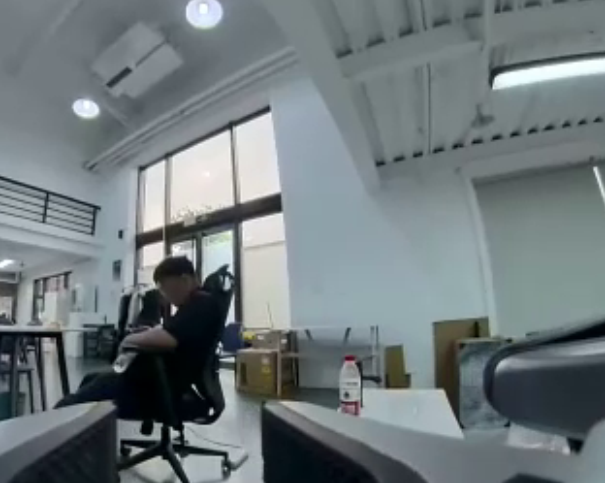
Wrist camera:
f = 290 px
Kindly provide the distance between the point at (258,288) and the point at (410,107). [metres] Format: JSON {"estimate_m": 3.10}
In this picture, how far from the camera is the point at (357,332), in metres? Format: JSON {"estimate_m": 3.43}
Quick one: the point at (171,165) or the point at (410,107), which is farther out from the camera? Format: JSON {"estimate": "point at (171,165)"}
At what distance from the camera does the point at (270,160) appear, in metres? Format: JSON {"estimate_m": 4.89}
